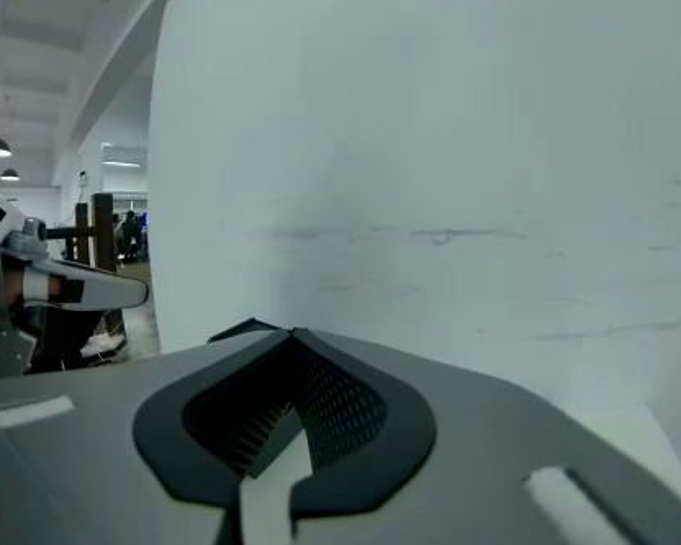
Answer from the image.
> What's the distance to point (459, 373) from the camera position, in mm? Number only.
82
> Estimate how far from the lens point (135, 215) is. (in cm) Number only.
417.4
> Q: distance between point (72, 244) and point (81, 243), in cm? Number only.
88.0
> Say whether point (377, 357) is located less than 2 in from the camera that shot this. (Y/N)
N
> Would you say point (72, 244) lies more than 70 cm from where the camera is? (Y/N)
Y
